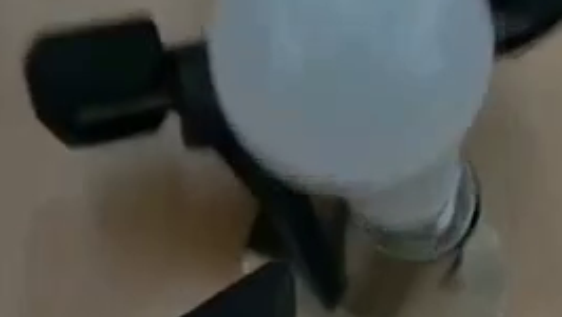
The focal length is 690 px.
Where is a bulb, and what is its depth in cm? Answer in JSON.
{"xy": [353, 39], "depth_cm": 12.6}
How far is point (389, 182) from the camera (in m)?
0.138
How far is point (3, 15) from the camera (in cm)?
29.5
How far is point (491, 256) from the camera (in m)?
0.276
